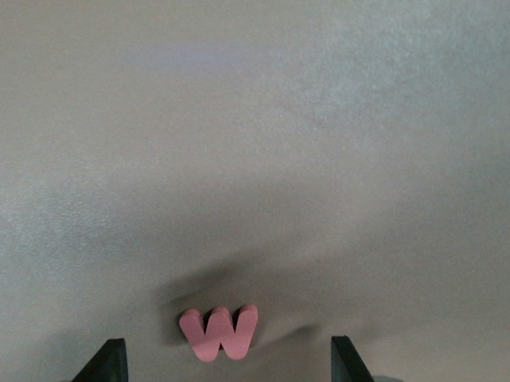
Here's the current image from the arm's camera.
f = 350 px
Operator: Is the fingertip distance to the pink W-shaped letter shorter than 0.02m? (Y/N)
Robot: Y
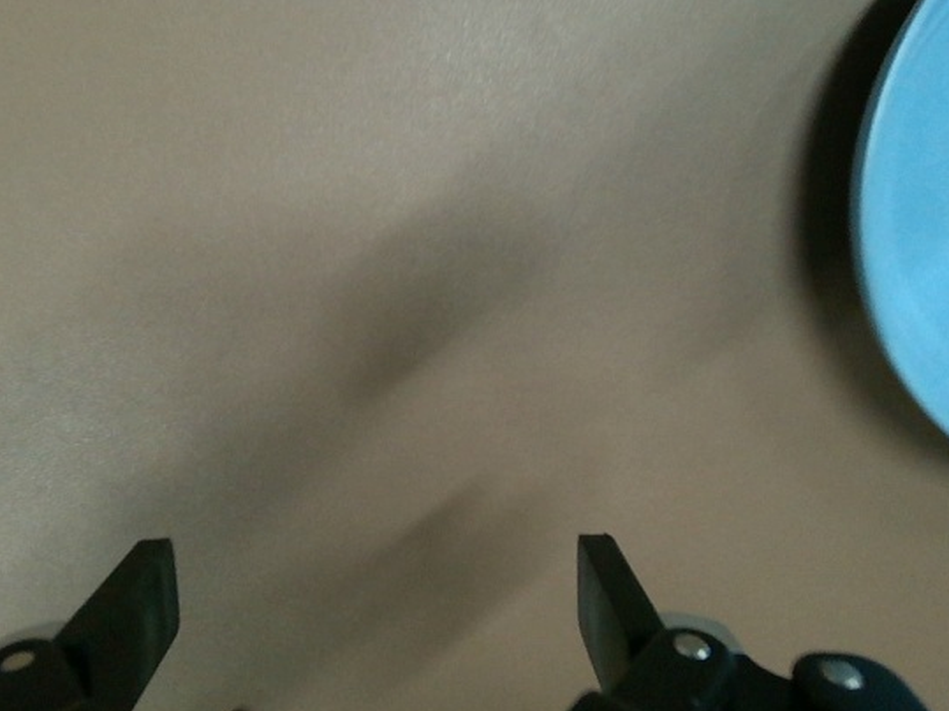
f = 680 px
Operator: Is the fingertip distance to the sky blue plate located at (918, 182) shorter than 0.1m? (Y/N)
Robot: N
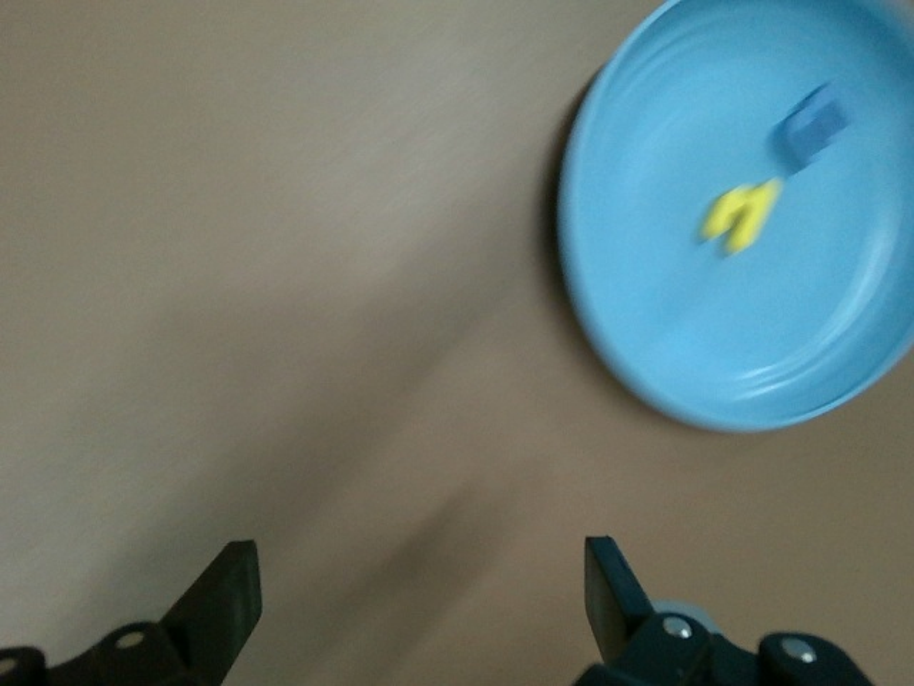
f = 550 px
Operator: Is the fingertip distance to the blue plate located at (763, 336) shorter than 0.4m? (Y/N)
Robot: Y
